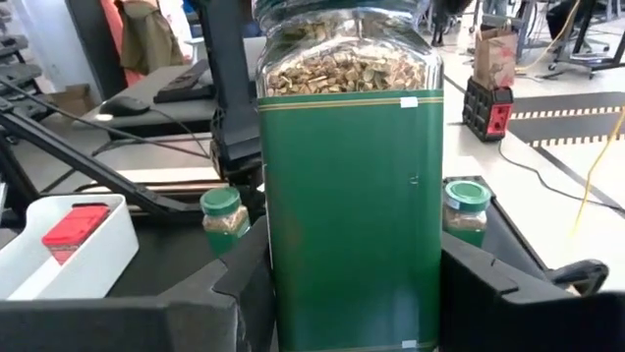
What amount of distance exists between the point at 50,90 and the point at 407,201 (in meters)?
4.70

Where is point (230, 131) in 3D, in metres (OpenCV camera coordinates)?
(-0.106, -0.058, 0.415)

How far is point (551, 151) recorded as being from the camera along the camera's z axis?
2160 mm

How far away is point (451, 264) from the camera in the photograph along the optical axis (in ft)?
0.25

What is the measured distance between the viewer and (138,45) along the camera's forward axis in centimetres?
273.2

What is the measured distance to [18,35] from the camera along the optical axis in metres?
3.23

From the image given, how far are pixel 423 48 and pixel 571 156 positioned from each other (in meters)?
2.64

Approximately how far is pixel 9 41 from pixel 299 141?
4410 mm

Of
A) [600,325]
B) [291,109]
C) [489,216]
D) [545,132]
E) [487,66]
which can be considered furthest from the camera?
[545,132]

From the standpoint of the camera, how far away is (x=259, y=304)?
7.8 cm

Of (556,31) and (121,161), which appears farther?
(556,31)

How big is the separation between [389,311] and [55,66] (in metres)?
4.57

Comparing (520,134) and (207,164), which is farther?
(520,134)

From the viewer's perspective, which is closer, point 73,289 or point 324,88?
point 324,88

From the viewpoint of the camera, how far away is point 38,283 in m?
0.41

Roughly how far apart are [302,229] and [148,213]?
502mm

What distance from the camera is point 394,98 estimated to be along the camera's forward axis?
0.231 ft

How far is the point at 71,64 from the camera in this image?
136.34 inches

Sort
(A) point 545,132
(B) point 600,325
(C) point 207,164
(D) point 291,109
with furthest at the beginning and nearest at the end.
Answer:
(A) point 545,132 → (C) point 207,164 → (D) point 291,109 → (B) point 600,325

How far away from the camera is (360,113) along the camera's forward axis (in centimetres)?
7.1

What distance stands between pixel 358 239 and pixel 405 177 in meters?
0.02

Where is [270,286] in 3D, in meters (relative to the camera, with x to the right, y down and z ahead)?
(-0.011, 0.030, 0.085)

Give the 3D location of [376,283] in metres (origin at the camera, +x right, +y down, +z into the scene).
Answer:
(0.016, 0.026, 0.077)
